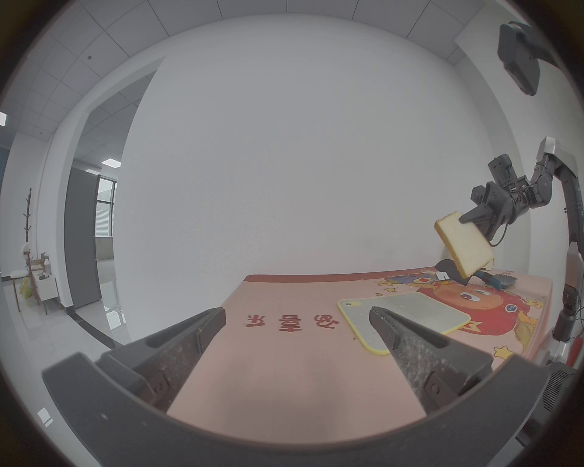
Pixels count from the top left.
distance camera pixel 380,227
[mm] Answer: About 643 mm
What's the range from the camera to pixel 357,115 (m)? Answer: About 0.618 m
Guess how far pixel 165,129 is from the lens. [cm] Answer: About 61.4 cm
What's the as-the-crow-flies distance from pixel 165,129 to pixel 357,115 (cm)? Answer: About 99.4 cm
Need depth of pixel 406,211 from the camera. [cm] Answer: About 64.4 cm
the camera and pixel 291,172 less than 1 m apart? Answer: Yep
